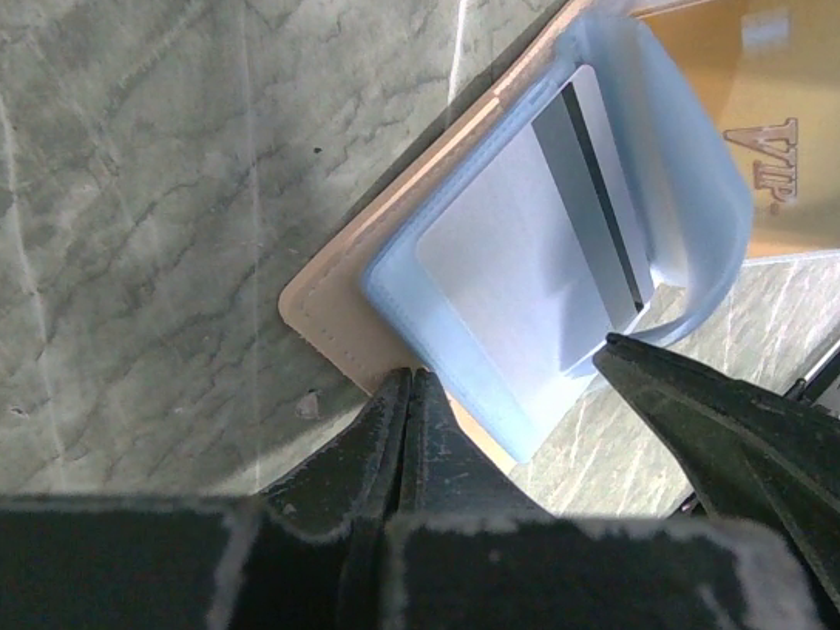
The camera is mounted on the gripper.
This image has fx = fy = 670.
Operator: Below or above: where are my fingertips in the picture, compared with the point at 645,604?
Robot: Above
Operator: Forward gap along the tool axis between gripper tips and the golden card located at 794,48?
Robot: Approximately 0.044 m
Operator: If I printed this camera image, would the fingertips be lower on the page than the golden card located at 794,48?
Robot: Yes
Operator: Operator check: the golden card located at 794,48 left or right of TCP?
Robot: Right
